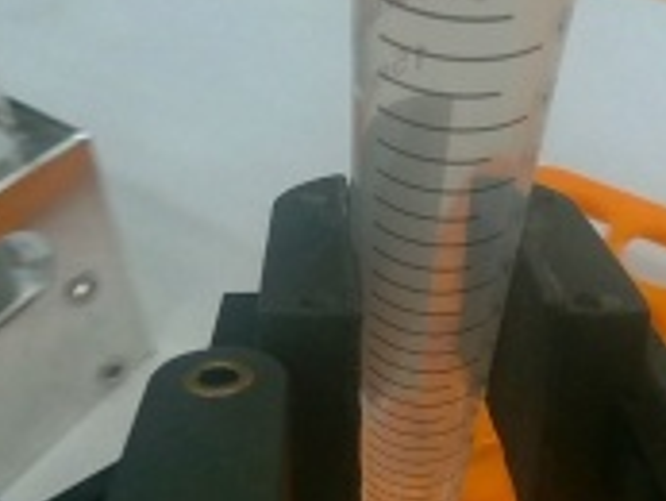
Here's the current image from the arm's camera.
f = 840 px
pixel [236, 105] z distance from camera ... 12 in
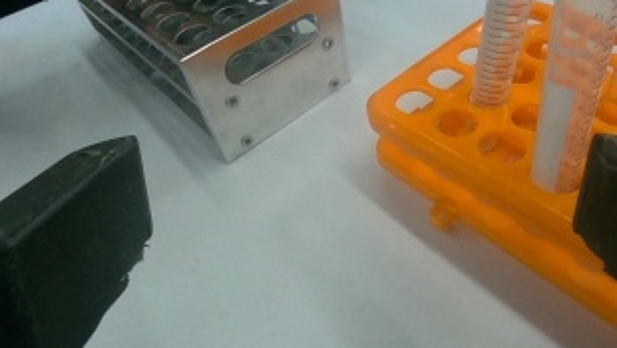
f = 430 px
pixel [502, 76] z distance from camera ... 7 in
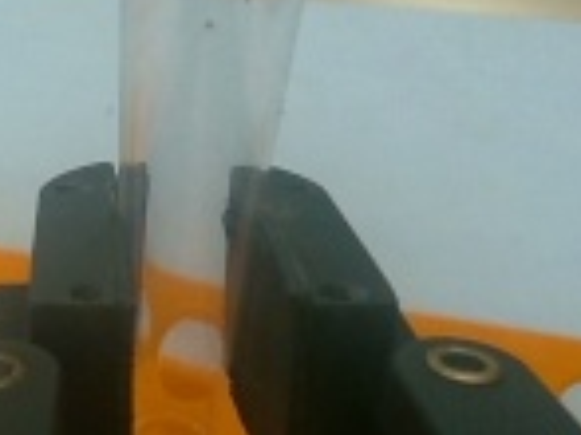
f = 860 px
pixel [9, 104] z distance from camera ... 10 in
